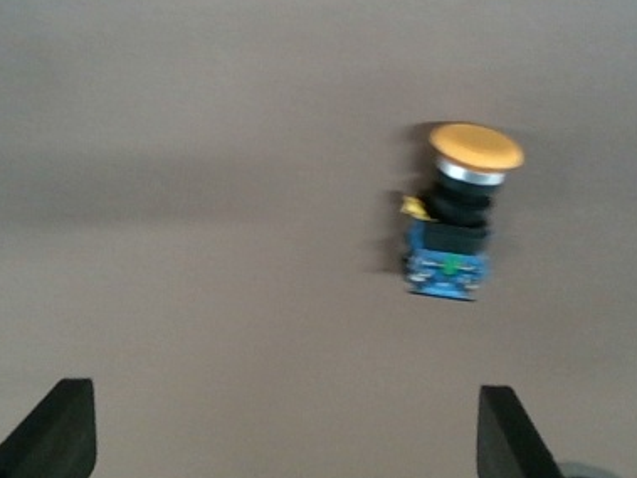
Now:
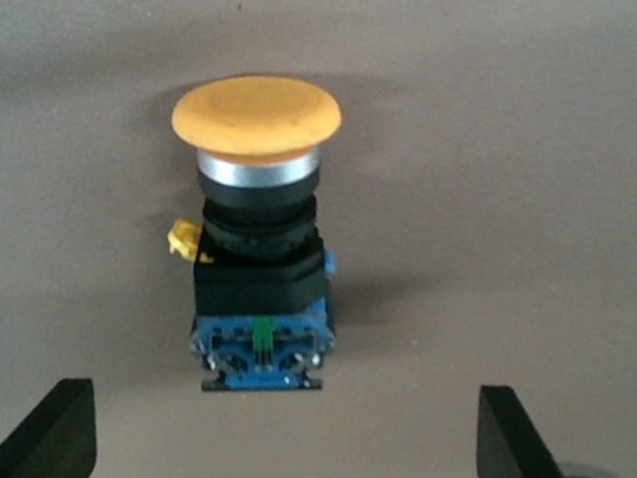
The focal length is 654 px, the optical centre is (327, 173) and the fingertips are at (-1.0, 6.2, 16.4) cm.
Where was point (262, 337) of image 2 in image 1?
[448, 266]
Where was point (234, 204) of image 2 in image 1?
[453, 188]
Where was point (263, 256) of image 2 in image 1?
[460, 220]
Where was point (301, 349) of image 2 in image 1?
[467, 276]
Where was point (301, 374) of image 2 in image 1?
[465, 291]
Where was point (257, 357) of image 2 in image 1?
[443, 277]
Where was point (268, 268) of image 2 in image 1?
[461, 227]
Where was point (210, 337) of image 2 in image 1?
[419, 261]
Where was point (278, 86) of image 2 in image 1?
[492, 135]
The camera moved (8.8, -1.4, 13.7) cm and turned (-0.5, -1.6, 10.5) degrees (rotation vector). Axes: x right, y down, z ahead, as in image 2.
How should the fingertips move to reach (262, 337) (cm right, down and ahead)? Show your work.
Match in image 1: (448, 266)
Lens distortion: small
With the camera's turn undone = (448, 266) rotated by (0.5, 1.6, -10.5) degrees = (481, 235)
Disparity in x = 481 - 262 = 219 px
Pixels from centre = 481 - 327 = 154 px
Depth = (focal length * move right - pixels from centre * move ahead) / disparity = (654 * 8.8 - 154 * 13.7) / 219 = (5755.2 - 2109.8) / 219 = 3645.4 / 219 = 16.6 cm
Right of the camera = (x - centre x) * depth / focal length = (262 - 327) * 16.6 / 654 = -1.6 cm
Down from the camera = (y - centre y) * depth / focal length = (337 - 173) * 16.6 / 654 = 4.2 cm
From the fingertips = (right, down, depth) - fingertips = (-1.6, 4.2, 16.6) - (-1.0, 6.2, 16.4) = (-0.6, -2.0, 0.2) cm
Between the fingers? no
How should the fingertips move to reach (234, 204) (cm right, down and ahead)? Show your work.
Match in image 1: (453, 188)
Lens distortion: small
With the camera's turn undone = (453, 188) rotated by (0.5, 1.6, -10.5) degrees = (472, 157)
Disparity in x = 472 - 234 = 238 px
Pixels from centre = 472 - 327 = 145 px
Depth = (focal length * move right - pixels from centre * move ahead) / disparity = (654 * 8.8 - 145 * 13.7) / 238 = (5755.2 - 1986.5) / 238 = 3768.7 / 238 = 15.8 cm
Right of the camera = (x - centre x) * depth / focal length = (234 - 327) * 15.8 / 654 = -2.2 cm
Down from the camera = (y - centre y) * depth / focal length = (204 - 173) * 15.8 / 654 = 0.7 cm
From the fingertips = (right, down, depth) - fingertips = (-2.2, 0.7, 15.8) - (-1.0, 6.2, 16.4) = (-1.2, -5.5, -0.6) cm
Between the fingers? no
